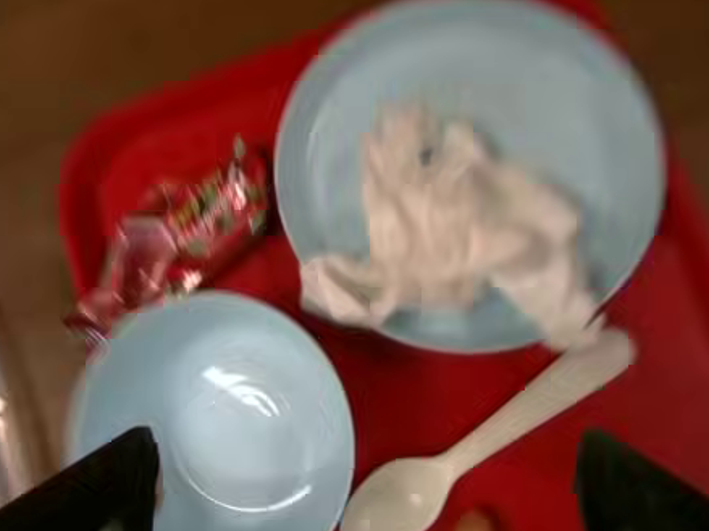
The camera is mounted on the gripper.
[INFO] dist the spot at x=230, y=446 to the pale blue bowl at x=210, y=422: 1.5 cm
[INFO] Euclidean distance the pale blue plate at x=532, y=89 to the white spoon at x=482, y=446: 18.0 cm
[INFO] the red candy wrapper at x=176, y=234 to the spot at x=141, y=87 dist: 9.9 cm
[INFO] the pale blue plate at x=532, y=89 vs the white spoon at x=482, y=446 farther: the pale blue plate
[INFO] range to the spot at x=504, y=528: 23.3 cm
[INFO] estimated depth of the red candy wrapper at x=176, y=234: 26.6 cm
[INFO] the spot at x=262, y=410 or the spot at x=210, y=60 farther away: the spot at x=210, y=60
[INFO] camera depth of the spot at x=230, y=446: 24.8 cm
